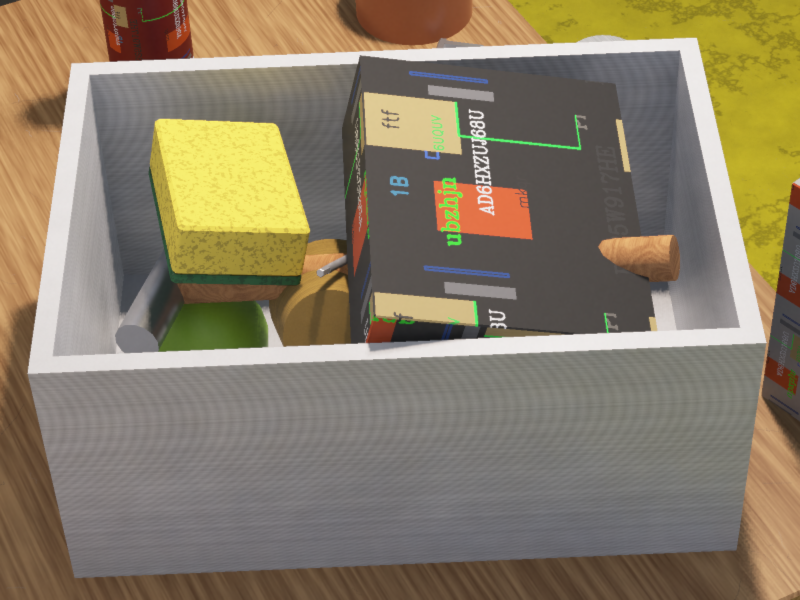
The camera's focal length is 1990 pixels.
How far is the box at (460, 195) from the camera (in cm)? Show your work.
Physical size ≈ 16.2 cm
Edges: (345, 200), (632, 188)
Size in the image = √((632 - 345)² + (200 - 188)²) = 287 px
Depth = focal length · physical size / size in the image = 1990 · 16.2 / 287 = 112.3 cm
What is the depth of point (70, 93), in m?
1.19
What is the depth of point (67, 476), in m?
1.08
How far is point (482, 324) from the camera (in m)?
1.03
